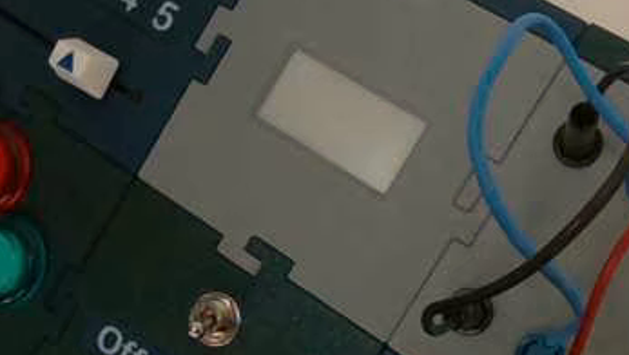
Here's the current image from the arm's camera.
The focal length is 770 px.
Input: What's the spatial distance between the surface at [336, 31] and the surface at [212, 49]?
(A) 4.1 centimeters (B) 2.7 centimeters
Output: A
Input: Please estimate how far the surface at [183, 281] lies from the surface at [173, 57].
(A) 1.6 centimeters (B) 7.4 centimeters (C) 2.7 centimeters (D) 4.5 centimeters
Output: B
Input: How far does the surface at [406, 73] sit from the surface at [301, 47]?
(A) 6.1 centimeters (B) 10.7 centimeters (C) 3.5 centimeters (D) 2.0 centimeters
Output: C
